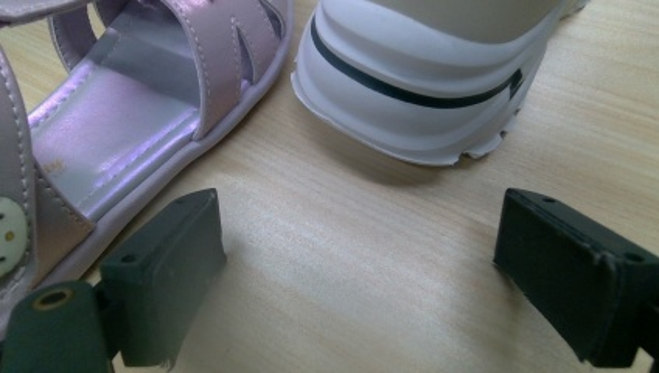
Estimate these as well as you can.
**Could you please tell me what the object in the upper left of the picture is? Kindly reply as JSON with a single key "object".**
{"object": "sandal"}

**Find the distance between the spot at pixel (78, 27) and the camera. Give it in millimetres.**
120mm.

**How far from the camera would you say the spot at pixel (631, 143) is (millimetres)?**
It's roughly 119mm from the lens.

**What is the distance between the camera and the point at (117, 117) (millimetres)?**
It's 112mm away.

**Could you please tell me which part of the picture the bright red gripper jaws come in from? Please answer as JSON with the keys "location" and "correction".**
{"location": "lower left and lower right", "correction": "The gripper jaws are not bright red; they are a dark, blackish green."}

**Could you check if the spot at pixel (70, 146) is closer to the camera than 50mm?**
no

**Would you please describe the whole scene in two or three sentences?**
A shiny, pale purple sandal with stitched straps sits at the left on a light wood-grain surface. At the top is part of a white, ridged object with a dark stripe, possibly a shoe. Two dark gripper jaws reach in from the lower left and lower right, with empty surface between them.

